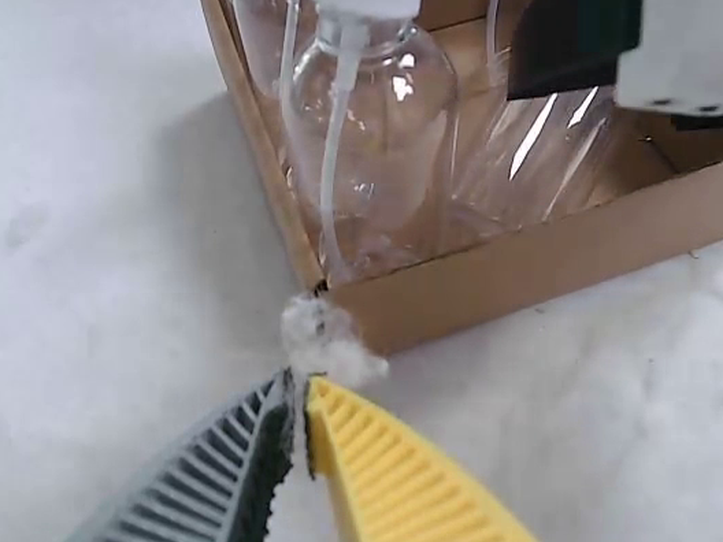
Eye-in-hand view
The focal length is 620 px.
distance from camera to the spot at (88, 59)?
30.4 cm

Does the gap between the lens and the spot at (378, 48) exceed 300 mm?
no

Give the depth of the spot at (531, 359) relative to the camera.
19.8 cm

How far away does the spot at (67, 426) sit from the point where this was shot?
19.1 cm

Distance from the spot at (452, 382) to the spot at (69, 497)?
11.9 cm

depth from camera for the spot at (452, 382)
19.4 cm

